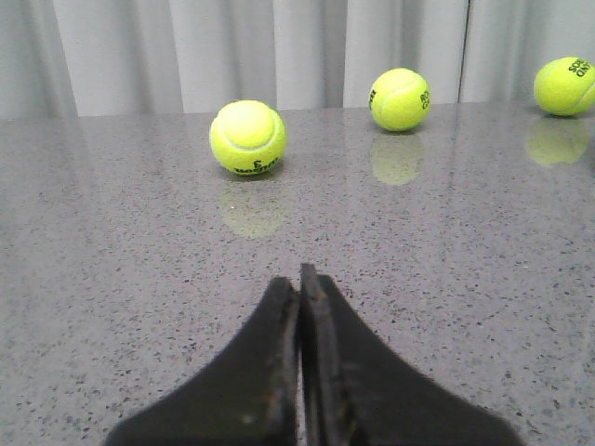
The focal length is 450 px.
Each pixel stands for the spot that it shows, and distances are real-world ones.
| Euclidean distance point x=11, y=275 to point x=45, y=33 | 47 centimetres. |
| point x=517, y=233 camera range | 30 centimetres. |
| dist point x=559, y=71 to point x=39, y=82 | 68 centimetres. |
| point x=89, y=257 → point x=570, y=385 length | 27 centimetres. |
